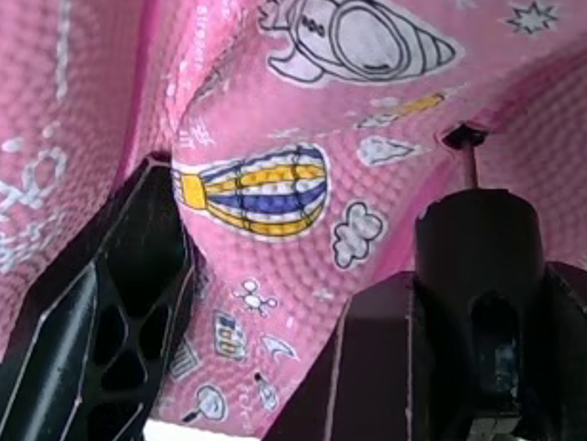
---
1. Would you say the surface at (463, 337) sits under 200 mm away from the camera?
Yep.
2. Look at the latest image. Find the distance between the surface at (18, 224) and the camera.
The surface at (18, 224) sits about 108 mm away.
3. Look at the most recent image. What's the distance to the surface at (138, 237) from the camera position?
Maybe 118 mm.
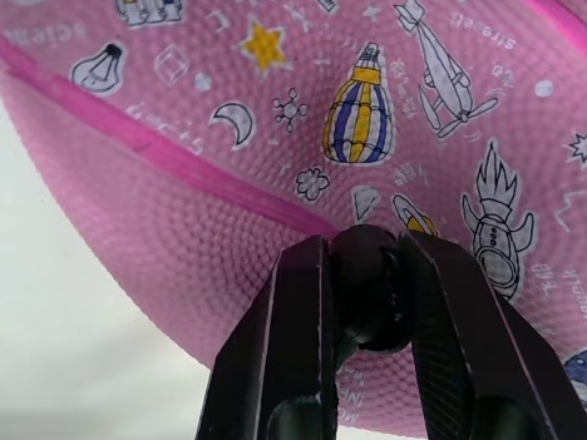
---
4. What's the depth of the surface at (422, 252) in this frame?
Estimated at 83 mm.
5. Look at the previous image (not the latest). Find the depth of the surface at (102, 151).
Roughly 108 mm from the viewpoint.
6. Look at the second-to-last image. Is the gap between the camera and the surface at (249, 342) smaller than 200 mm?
Yep.
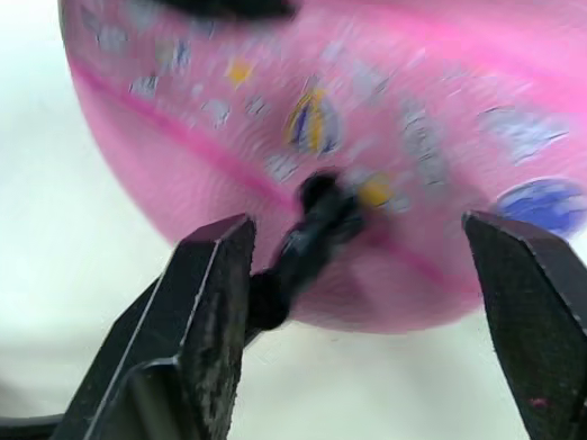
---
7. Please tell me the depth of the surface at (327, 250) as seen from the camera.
The depth is 115 mm.
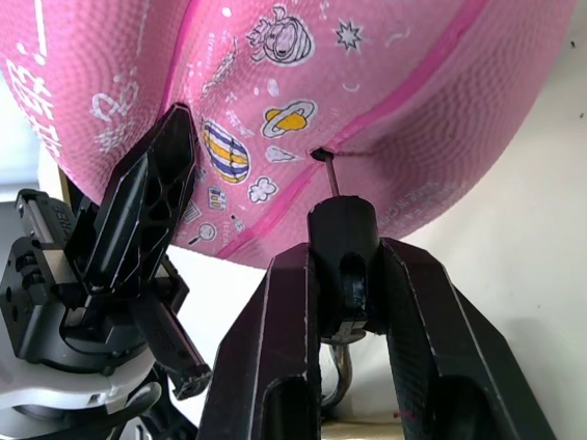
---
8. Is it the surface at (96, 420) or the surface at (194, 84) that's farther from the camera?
The surface at (96, 420) is the farther one.
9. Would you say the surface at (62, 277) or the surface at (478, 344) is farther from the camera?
The surface at (62, 277) lies farther out.
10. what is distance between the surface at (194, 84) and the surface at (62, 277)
Estimated: 82 mm.
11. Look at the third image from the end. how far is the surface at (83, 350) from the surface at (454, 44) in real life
They're about 121 mm apart.
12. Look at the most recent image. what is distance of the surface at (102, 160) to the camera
Looks like 121 mm.
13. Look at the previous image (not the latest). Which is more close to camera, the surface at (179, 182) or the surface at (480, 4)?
I'd say the surface at (480, 4).
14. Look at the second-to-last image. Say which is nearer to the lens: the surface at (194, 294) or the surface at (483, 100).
The surface at (194, 294).
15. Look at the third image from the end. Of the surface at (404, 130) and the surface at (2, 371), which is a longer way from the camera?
It would be the surface at (2, 371).
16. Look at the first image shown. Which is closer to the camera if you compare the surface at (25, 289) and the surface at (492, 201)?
It looks like the surface at (492, 201) is nearer.
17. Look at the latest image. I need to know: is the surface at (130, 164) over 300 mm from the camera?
Nope.
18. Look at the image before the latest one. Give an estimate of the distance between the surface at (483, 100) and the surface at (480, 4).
My estimate is 22 mm.
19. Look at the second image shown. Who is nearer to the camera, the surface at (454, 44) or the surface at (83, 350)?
Looks like the surface at (454, 44).
